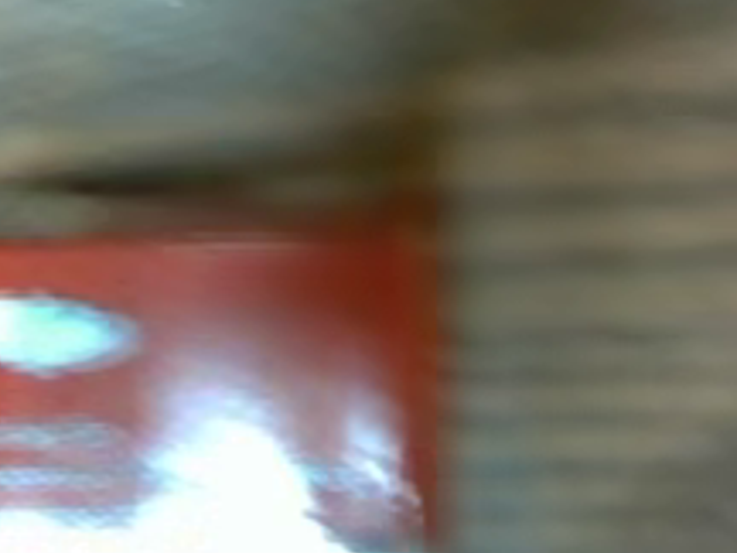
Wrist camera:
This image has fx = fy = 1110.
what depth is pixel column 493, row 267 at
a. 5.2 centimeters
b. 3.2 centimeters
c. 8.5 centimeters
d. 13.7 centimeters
d. 13.7 centimeters
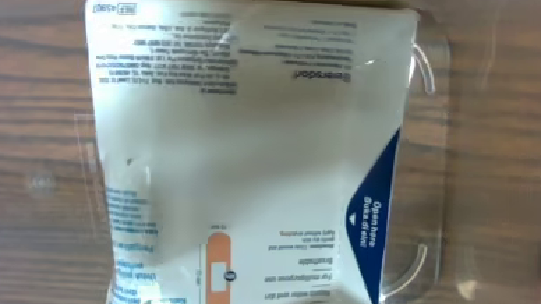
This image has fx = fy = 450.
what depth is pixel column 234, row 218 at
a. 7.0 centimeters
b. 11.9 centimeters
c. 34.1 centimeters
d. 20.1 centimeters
b. 11.9 centimeters
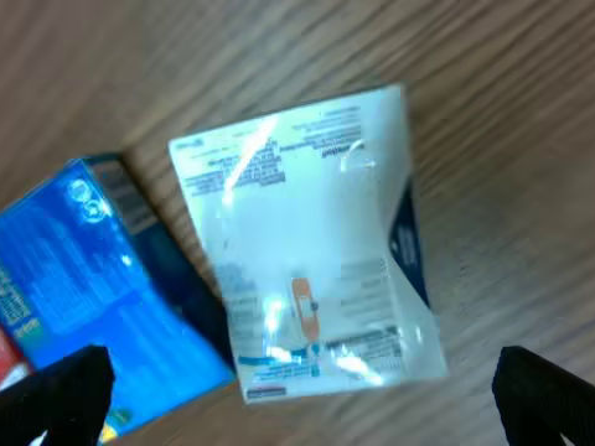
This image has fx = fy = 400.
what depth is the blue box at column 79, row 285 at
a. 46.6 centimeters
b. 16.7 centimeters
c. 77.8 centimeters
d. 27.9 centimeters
b. 16.7 centimeters
